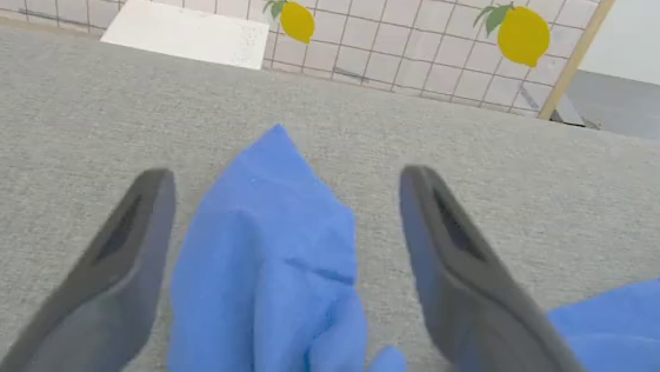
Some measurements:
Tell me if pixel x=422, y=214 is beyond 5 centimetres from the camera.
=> yes
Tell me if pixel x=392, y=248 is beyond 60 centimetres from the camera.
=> no
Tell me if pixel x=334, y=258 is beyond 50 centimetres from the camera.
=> no
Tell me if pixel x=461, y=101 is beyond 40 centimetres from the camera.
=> yes
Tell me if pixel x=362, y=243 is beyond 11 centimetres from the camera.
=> yes
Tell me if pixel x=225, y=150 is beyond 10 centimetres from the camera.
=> yes
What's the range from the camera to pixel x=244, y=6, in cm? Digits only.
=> 84.2
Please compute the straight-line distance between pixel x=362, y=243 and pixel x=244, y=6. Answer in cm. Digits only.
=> 66.9
